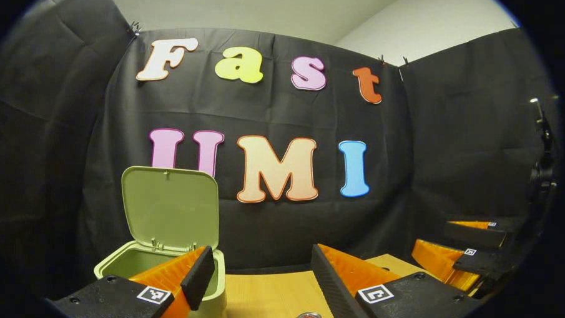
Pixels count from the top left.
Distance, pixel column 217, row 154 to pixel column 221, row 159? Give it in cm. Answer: around 2.6 cm
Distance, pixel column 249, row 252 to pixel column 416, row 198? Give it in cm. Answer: around 87.1 cm
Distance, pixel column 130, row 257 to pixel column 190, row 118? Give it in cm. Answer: around 60.5 cm
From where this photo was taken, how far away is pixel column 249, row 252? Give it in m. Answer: around 0.713 m
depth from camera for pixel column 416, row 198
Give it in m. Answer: around 0.850 m
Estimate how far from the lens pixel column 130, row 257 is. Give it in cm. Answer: around 24.2 cm
